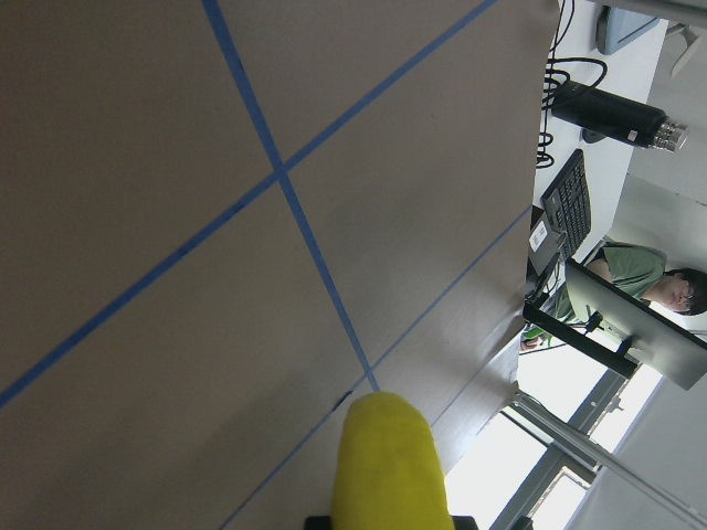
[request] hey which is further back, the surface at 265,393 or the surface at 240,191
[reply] The surface at 265,393
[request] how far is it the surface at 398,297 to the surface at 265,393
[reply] 219 millimetres
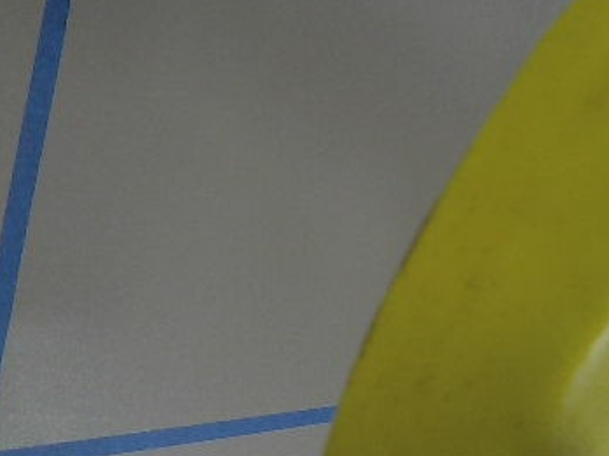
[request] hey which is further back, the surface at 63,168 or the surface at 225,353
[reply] The surface at 225,353
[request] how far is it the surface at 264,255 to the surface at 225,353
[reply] 54 millimetres
